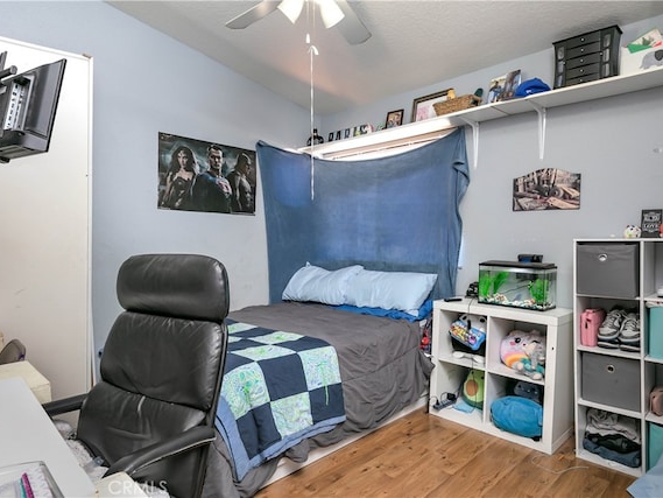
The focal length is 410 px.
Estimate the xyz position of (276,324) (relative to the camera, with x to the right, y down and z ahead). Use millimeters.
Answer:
(-364, 503, 2699)

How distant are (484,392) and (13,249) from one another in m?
2.76

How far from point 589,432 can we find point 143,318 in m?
2.41

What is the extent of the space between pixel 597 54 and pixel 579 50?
4.0 inches

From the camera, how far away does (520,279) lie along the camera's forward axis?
2.66 metres

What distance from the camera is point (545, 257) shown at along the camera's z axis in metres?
2.72

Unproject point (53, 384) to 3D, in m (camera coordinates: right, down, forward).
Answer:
(-1.41, 0.68, 2.04)

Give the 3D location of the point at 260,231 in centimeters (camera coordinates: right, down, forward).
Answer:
(-64, -16, 366)

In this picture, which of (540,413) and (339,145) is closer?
(540,413)

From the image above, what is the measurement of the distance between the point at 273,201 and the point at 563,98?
2.34 metres

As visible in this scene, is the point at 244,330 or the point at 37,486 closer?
the point at 37,486

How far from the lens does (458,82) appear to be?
318cm

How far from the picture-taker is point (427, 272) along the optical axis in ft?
10.6

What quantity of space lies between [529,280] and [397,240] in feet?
3.65

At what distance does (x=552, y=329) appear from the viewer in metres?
2.30

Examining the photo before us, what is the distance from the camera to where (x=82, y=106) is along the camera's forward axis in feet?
6.96

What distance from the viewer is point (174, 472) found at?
1.20m

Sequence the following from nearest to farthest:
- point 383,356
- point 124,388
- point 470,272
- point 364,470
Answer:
1. point 124,388
2. point 364,470
3. point 383,356
4. point 470,272

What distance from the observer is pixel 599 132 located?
251 cm

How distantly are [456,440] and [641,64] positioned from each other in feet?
7.57

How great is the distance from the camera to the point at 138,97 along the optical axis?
2.84 metres

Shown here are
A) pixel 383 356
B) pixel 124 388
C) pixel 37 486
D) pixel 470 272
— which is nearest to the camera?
pixel 37 486

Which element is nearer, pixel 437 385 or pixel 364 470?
pixel 364 470
